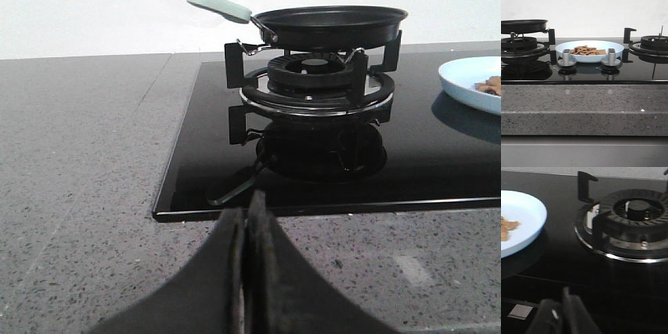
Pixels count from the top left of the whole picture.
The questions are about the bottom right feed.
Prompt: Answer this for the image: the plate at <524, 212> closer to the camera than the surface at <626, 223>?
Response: No.

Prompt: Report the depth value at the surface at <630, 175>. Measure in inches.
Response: Around 24.9 in.

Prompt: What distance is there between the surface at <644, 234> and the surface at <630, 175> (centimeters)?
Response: Around 24.6 cm.

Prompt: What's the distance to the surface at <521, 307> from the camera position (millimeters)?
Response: Around 346 mm.

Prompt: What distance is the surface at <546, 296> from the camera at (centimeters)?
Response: Around 35.9 cm.

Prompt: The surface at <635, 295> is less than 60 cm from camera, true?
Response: Yes.

